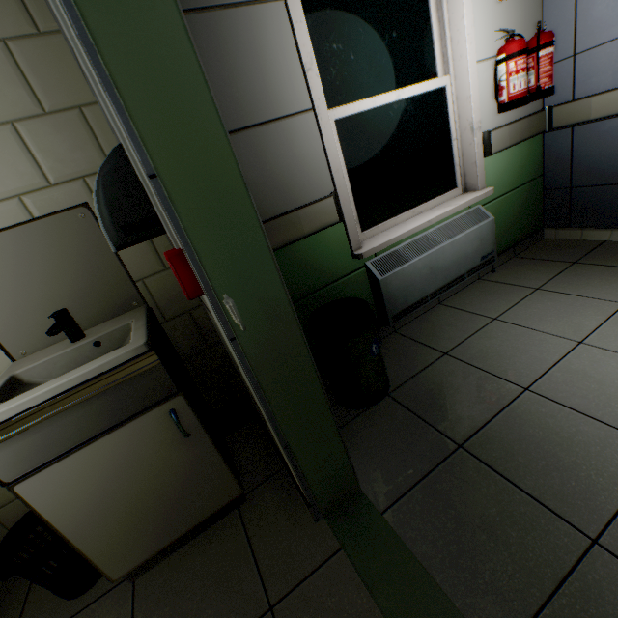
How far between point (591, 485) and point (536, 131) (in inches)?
107

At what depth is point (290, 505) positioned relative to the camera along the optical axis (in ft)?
4.72

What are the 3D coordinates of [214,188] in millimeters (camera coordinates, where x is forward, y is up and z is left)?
(810, 315, 247)

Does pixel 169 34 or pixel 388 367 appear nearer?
pixel 169 34

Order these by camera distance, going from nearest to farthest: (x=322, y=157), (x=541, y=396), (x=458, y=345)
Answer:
(x=541, y=396) → (x=322, y=157) → (x=458, y=345)

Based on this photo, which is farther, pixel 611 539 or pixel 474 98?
pixel 474 98

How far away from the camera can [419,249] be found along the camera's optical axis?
2250mm

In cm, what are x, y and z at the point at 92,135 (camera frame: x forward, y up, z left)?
(134, 75, 94)

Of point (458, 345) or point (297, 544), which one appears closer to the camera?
point (297, 544)

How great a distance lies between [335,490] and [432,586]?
17.1 inches

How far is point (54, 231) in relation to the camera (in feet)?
4.45

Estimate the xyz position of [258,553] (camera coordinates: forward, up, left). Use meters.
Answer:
(1.29, -1.03, 0.21)

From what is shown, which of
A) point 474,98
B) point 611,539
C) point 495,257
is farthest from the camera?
point 495,257

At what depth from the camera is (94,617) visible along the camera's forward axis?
50.2 inches

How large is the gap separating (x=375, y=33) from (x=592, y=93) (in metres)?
1.75

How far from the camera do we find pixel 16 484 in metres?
1.03

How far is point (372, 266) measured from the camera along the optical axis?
2137 millimetres

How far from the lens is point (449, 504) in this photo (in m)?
1.23

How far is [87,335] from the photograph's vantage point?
54.4 inches

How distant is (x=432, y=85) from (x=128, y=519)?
306cm

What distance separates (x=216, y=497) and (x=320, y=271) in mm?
1353

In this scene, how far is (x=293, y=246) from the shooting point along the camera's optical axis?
6.22ft

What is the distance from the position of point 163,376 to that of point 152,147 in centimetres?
78
